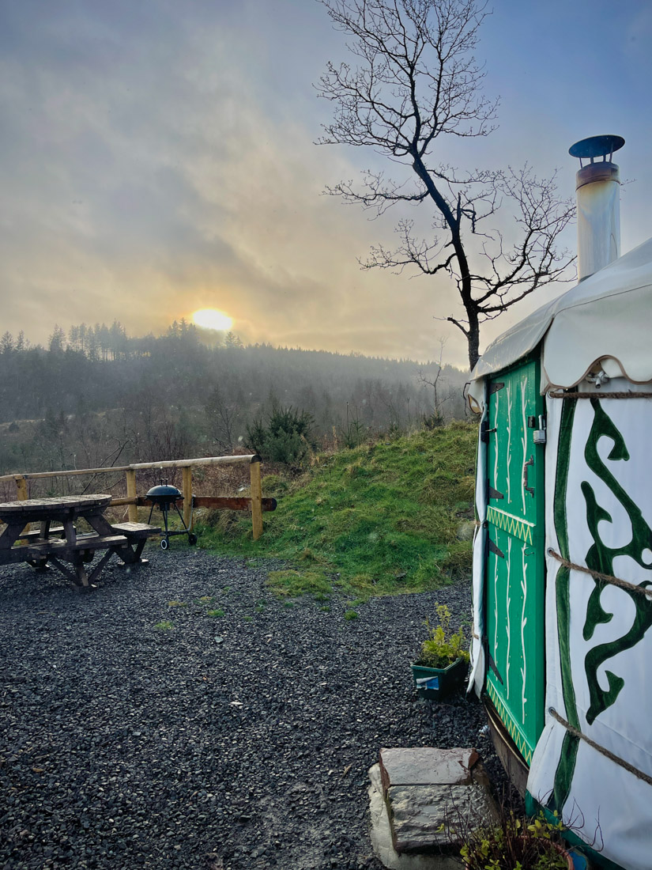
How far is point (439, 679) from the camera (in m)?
3.268
